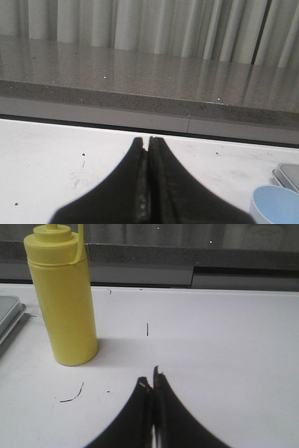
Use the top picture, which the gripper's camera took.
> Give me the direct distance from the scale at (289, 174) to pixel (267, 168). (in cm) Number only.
7.8
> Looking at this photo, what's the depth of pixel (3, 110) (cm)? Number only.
54.3
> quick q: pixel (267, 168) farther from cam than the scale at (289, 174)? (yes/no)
Yes
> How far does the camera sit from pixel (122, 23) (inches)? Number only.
42.5
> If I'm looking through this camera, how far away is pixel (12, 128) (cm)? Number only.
50.6
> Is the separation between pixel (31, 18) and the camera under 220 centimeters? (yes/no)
Yes
